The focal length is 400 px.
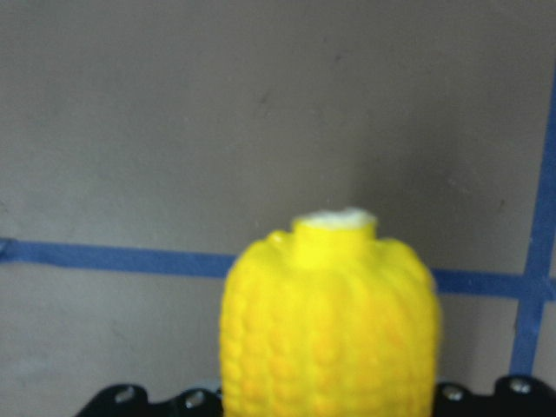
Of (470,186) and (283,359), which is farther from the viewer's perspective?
(470,186)

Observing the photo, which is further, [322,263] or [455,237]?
[455,237]

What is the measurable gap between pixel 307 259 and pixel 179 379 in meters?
0.100

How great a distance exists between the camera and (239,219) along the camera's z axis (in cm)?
16.1

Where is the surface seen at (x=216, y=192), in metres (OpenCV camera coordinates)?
(-0.025, -0.007, 0.160)

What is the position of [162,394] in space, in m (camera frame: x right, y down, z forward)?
(-0.050, 0.079, 0.173)

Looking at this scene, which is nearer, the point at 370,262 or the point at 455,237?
the point at 370,262

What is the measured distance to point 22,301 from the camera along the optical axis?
168 mm

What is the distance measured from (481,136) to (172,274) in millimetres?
134

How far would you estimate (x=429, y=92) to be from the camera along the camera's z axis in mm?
153

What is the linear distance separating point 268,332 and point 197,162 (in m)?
0.081

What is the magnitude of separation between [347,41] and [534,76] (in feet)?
0.236

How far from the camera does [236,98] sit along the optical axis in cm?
15.5

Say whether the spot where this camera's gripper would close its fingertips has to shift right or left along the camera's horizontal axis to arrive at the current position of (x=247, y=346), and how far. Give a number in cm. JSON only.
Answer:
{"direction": "left", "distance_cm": 2.0}

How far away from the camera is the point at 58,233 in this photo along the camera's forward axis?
16.3 centimetres

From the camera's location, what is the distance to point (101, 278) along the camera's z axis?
166mm

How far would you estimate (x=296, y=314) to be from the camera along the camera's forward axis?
0.101 m

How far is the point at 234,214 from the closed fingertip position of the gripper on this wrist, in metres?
0.064

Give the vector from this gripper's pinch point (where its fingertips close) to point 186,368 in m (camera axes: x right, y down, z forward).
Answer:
(-0.052, 0.010, 0.011)

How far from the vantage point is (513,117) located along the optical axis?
0.154 meters

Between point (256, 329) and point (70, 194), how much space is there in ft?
0.340

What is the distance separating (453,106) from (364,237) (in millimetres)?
77

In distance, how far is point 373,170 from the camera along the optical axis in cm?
15.8

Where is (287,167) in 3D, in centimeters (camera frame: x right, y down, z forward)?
(0.3, -1.7, 15.8)
